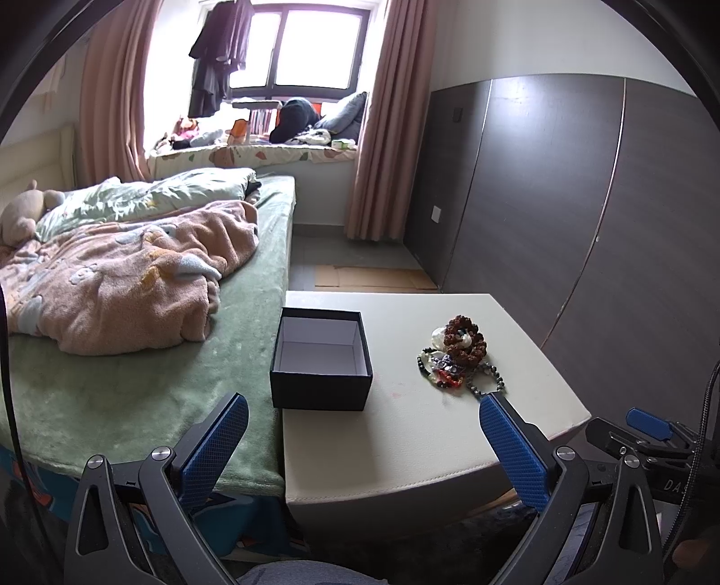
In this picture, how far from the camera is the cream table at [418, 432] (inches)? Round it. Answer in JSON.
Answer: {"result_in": 11}
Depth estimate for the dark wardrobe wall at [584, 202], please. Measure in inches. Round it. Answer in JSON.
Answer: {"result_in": 23}
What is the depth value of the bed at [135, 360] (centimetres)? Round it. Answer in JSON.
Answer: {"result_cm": 28}
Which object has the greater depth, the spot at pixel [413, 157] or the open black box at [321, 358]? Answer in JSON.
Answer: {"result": "spot at pixel [413, 157]"}
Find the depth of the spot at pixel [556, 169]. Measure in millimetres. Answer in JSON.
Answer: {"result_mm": 658}
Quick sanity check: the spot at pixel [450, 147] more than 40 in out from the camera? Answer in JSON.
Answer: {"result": true}
